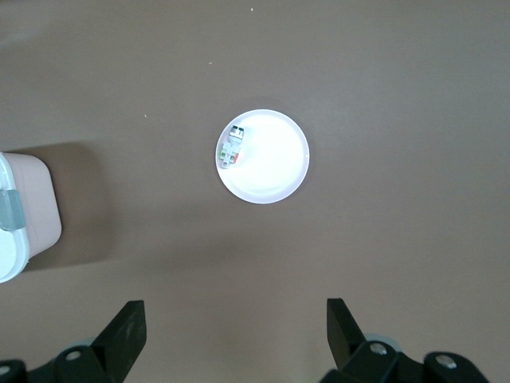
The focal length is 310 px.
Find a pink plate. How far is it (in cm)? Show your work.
Pixel: (266, 160)
Edges: (262, 109), (262, 204)
Span in the image = 204 - 109 = 95 px
True span ≈ 18.5 cm
Distance from the camera = focal length × true span / span in the image = 310 × 18.5 / 95 = 60.4 cm
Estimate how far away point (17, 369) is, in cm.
9.6
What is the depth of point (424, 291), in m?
0.65
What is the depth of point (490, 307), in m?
0.65
